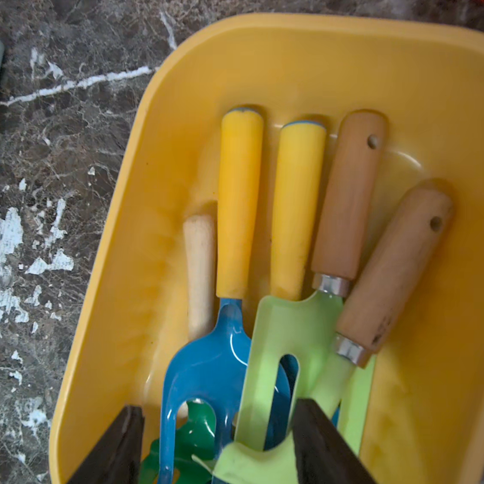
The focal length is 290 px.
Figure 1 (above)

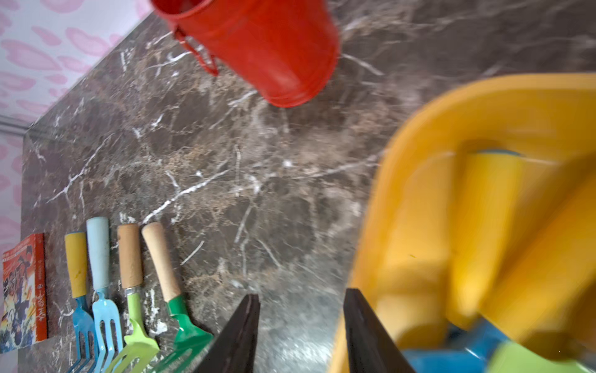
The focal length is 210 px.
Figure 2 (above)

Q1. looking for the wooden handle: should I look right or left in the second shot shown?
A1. left

